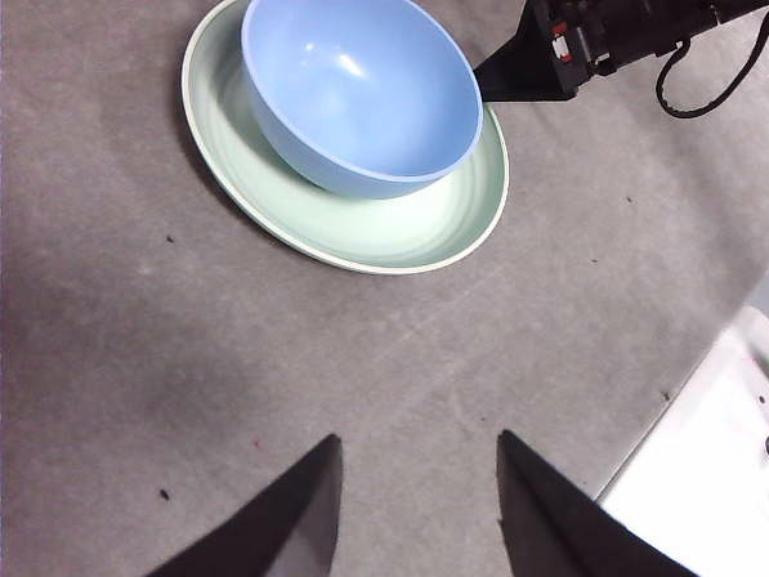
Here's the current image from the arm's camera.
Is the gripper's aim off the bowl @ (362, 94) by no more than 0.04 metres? no
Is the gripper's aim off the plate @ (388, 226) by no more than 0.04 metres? yes
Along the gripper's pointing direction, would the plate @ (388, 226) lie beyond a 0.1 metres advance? yes
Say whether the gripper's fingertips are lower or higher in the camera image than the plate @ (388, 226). lower
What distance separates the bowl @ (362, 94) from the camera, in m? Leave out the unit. 0.384
